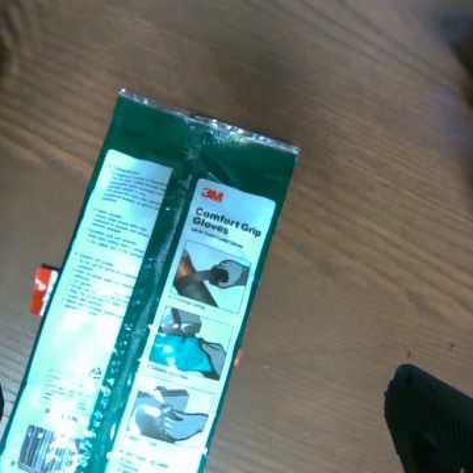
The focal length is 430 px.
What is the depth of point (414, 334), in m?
0.338
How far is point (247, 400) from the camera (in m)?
0.317
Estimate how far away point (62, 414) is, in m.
0.283
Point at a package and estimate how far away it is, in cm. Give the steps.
Position in the image: (118, 402)
Endpoints: (58, 279), (239, 341)
Span in pixels = sqrt((239 - 58)^2 + (341 - 279)^2) = 191 px
Real span ≈ 13.3 cm
Depth = focal length * real span / span in pixels = 430 * 13.3 / 191 = 29.9 cm
